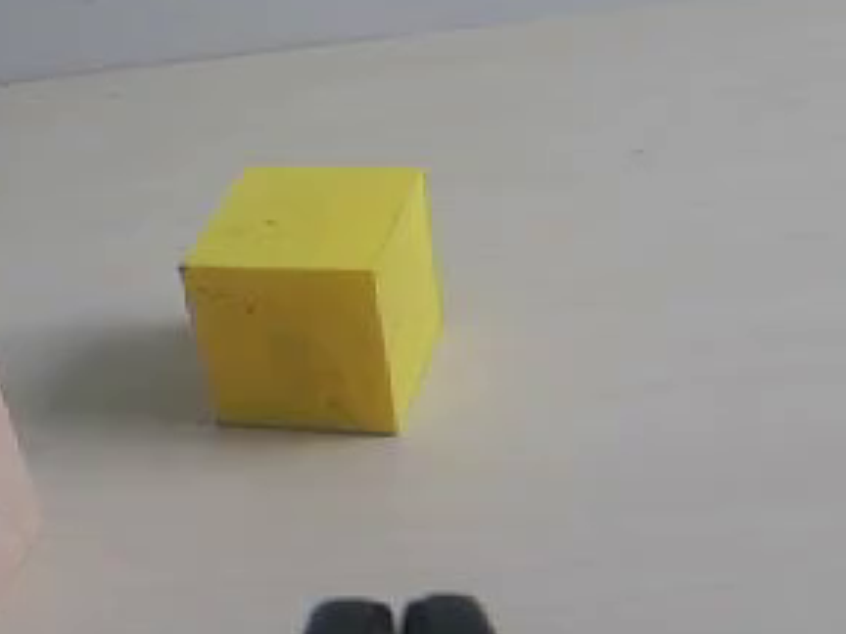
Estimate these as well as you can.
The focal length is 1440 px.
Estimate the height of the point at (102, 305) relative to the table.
It's 0.000 meters up.
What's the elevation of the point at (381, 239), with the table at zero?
Its height is 0.060 meters.
